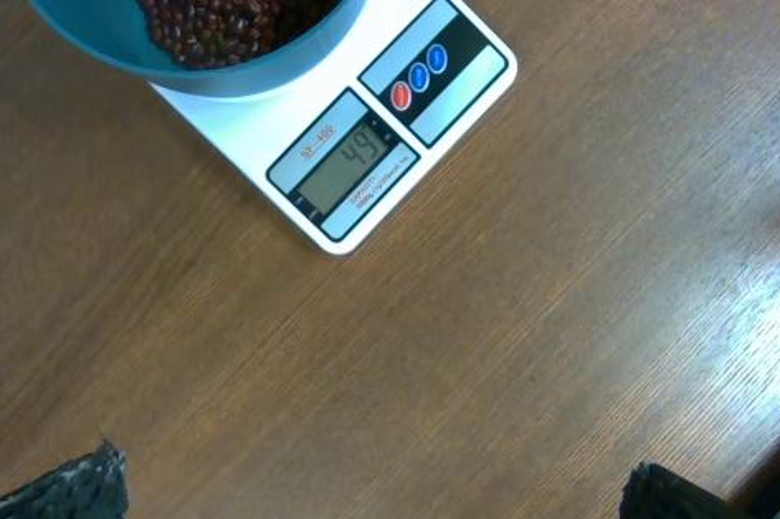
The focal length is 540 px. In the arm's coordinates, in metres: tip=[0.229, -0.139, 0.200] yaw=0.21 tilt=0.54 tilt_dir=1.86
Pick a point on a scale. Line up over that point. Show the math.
Scale: pixel (351, 166)
Going straight down, the gripper lands at: (397, 390)
Error right in the picture ≈ -0.027 m
Error up in the picture ≈ 0.123 m
Picture right, in the arm's axes = (cos(yaw), sin(yaw)) = (cos(0.21), sin(0.21)) = (0.978, 0.208)
Picture up, in the arm's axes = (-sin(yaw), cos(yaw)) = (-0.208, 0.978)
Move = error right × picture right + error up × picture up = -0.027 × (0.978, 0.208) + 0.123 × (-0.208, 0.978) = (-0.052, 0.115) m
Goal = tip + move = (0.229, -0.139) + (-0.052, 0.115) = (0.177, -0.024) m
Distance to move = √((-0.052)² + 0.115²) = 0.126 m
Lined up before moving (within 0.02 m)? 0.126 ≥ 0.02, so no
